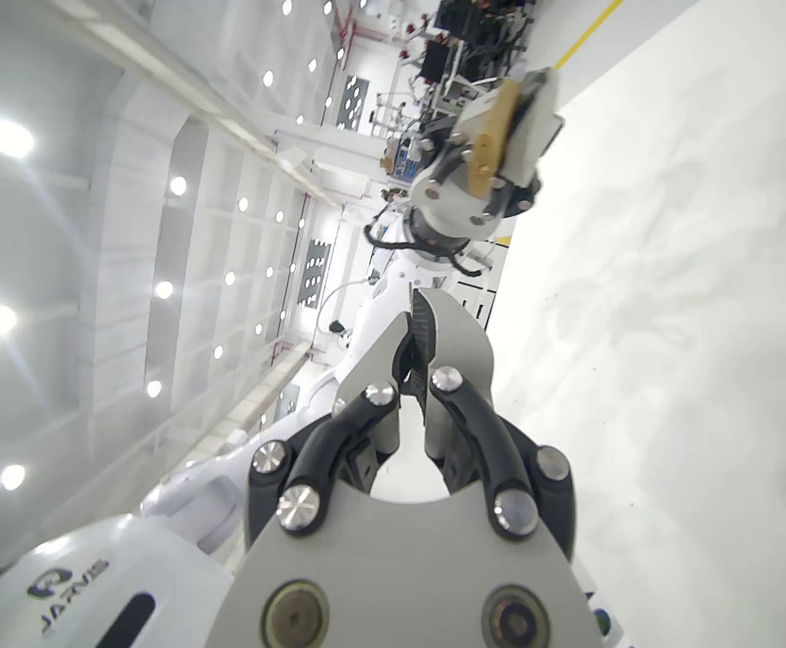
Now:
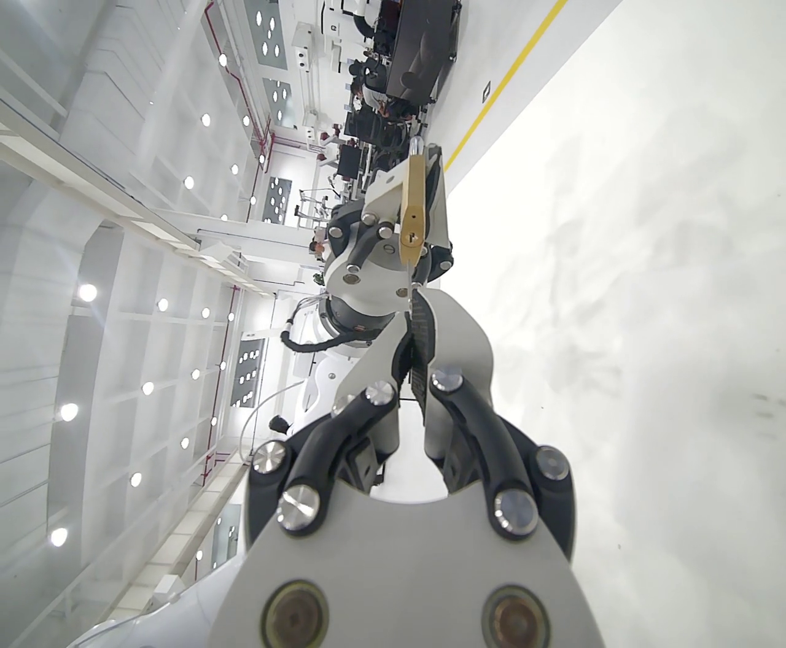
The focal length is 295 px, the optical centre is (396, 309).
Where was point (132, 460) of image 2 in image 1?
[215, 336]
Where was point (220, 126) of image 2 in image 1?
[301, 14]
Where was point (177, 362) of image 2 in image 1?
[254, 260]
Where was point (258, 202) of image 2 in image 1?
[334, 104]
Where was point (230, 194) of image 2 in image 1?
[307, 93]
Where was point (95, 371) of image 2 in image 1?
[186, 259]
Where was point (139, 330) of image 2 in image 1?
[222, 226]
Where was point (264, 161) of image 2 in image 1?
[342, 57]
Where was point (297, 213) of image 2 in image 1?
[372, 120]
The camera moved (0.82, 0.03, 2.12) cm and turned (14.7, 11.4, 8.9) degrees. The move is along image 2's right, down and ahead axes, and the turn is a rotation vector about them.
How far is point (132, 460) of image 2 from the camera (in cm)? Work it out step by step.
In image 1: (215, 336)
Lens distortion: too large to triangulate
Depth ≈ 392.4 cm
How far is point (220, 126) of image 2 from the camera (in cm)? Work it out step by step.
In image 1: (301, 14)
Lens distortion: too large to triangulate
Depth ≈ 492.3 cm
